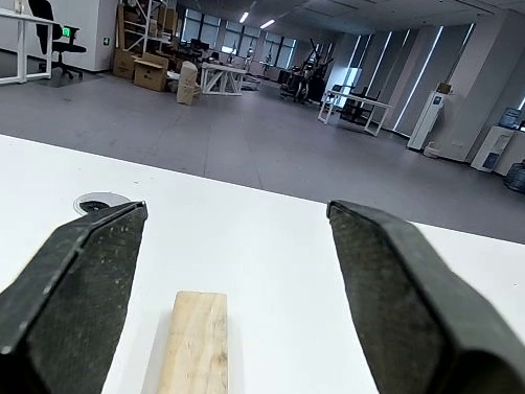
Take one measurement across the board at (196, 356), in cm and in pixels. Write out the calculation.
Actual size ~ 3.4 cm
Endpoints: (164, 356), (227, 356)
Size in the image = 227 - 164 = 63 px
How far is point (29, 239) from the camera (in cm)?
25.8
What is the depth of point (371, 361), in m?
0.074
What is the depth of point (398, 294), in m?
0.063
